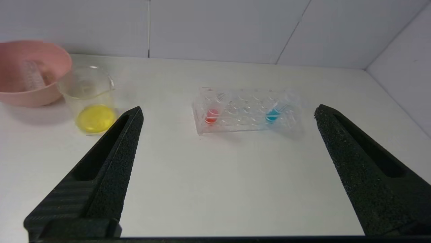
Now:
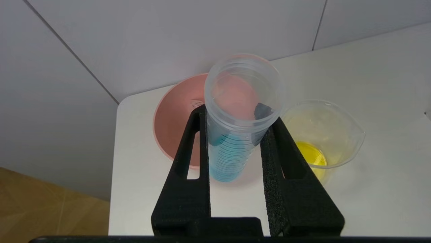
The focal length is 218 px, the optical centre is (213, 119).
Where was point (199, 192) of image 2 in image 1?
on the gripper
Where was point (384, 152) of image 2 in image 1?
[160, 124]
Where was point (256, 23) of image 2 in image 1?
[101, 23]
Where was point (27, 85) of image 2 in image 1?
out of view
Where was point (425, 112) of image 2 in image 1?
[195, 107]
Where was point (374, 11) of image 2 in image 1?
[189, 44]
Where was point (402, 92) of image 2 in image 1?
[190, 95]
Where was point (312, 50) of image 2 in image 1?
[151, 58]
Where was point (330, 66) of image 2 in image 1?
[157, 70]
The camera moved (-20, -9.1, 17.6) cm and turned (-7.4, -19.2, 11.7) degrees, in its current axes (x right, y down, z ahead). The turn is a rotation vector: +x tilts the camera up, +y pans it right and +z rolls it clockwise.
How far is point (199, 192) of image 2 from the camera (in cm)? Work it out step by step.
Match in image 1: it moves with the camera, so can't triangulate
Depth ≈ 7.5 cm
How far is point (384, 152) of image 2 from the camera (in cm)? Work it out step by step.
Match in image 1: (160, 124)
Lens distortion: small
Corrected for the turn = (160, 124) rotated by (7.4, 19.2, -11.7) degrees = (233, 99)
Parallax in x = 233 − 384 = -151 px
Pixels from centre = 233 − 213 = 20 px
Depth = (focal length × move right − pixels from centre × move ahead) ÷ parallax = (218 × (-20) − 20 × 17.6) ÷ (-151) = (-4360 − 352) ÷ (-151) = -4712 ÷ (-151) = 31.2 cm
